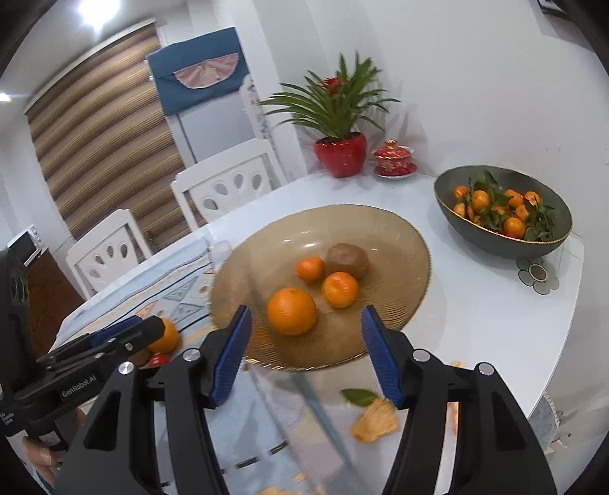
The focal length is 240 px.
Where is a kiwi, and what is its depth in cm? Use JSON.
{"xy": [348, 260], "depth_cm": 30.3}
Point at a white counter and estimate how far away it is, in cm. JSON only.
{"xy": [476, 312], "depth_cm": 22.6}
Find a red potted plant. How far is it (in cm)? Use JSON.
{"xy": [341, 154], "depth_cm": 59.4}
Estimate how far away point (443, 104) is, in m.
0.387
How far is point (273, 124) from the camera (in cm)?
79.6
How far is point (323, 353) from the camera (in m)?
0.240
